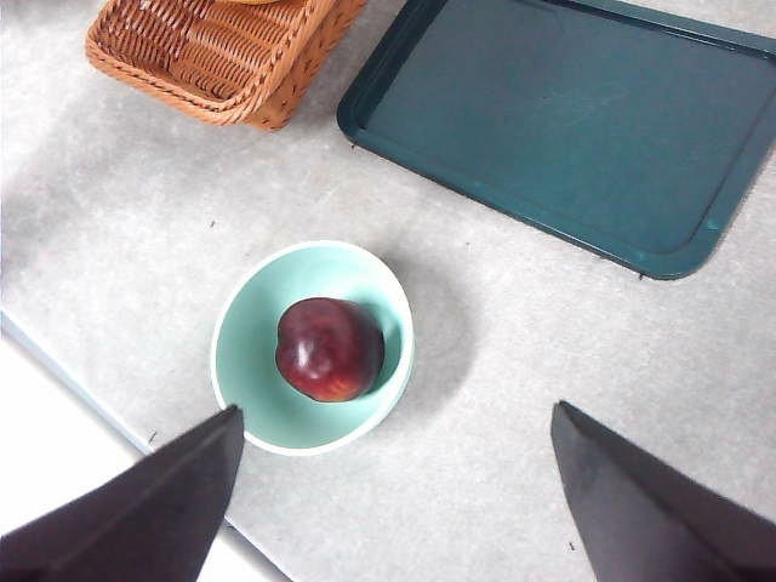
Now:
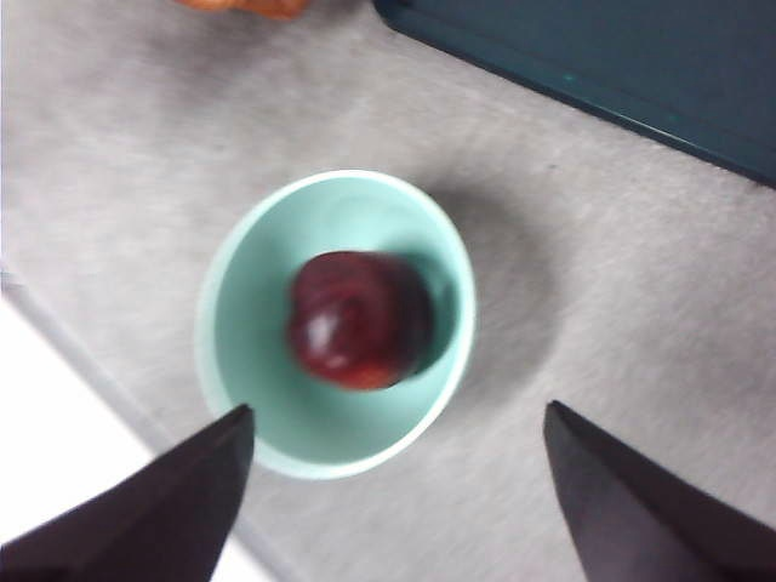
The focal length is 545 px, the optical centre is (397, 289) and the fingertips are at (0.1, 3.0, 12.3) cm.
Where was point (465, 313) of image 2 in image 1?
[407, 345]
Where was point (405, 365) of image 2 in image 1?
[364, 381]
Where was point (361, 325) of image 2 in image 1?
[332, 350]
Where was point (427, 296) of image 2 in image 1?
[380, 333]
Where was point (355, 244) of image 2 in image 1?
[327, 294]
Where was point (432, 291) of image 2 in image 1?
[383, 329]
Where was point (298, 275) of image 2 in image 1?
[286, 314]
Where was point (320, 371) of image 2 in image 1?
[301, 382]
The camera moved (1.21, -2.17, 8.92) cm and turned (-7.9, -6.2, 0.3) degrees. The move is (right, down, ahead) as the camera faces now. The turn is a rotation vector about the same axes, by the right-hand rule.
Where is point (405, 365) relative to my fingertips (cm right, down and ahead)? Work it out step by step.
Same point in image 1: (364, 381)
Lens distortion: small
Corrected for the turn = (364, 381) rotated by (7.9, 6.2, -0.3) degrees = (423, 305)
Parallax in y = 305 - 365 = -60 px
Pixels from centre = 305 - 289 = 16 px
Depth = (focal length * move down - pixels from centre * move ahead) / parallax = (545 * (-2.17) - 16 * 8.92) / (-60) = (-1182.65 - 142.72) / (-60) = -1325.37 / (-60) = 22.1 cm
Right of the camera = (x - centre x) * depth / focal length = (405 - 397) * 22.1 / 545 = 0.3 cm
Down from the camera = (y - centre y) * depth / focal length = (365 - 289) * 22.1 / 545 = 3.1 cm
Offset = (right, down, depth) - fingertips = (0.3, 3.1, 22.1) - (0.1, 3.0, 12.3) = (0.2, 0.1, 9.8) cm
Between the fingers? no
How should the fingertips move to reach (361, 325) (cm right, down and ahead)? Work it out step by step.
Same point in image 1: (332, 350)
Lens distortion: small
Corrected for the turn = (332, 350) rotated by (7.9, 6.2, -0.3) degrees = (392, 275)
Parallax in y = 275 - 325 = -50 px
Pixels from centre = 275 - 289 = -14 px
Depth = (focal length * move down - pixels from centre * move ahead) / parallax = (545 * (-2.17) - (-14) * 8.92) / (-50) = (-1182.65 - (-124.88)) / (-50) = -1057.77 / (-50) = 21.2 cm
Right of the camera = (x - centre x) * depth / focal length = (361 - 397) * 21.2 / 545 = -1.4 cm
Down from the camera = (y - centre y) * depth / focal length = (325 - 289) * 21.2 / 545 = 1.4 cm
Offset = (right, down, depth) - fingertips = (-1.4, 1.4, 21.2) - (0.1, 3.0, 12.3) = (-1.5, -1.6, 8.9) cm
Between the fingers? no
